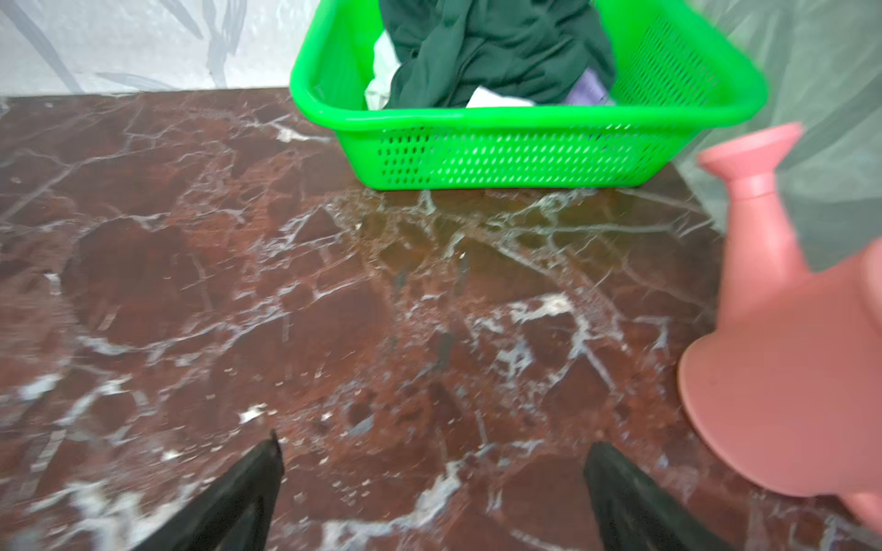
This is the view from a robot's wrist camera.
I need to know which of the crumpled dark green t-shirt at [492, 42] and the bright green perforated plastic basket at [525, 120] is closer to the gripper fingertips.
bright green perforated plastic basket
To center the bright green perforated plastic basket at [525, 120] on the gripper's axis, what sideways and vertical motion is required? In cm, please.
right: 7.1, up: 8.2
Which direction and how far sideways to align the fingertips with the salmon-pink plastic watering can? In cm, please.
right: 19.0
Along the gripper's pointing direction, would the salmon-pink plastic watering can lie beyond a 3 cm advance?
Yes
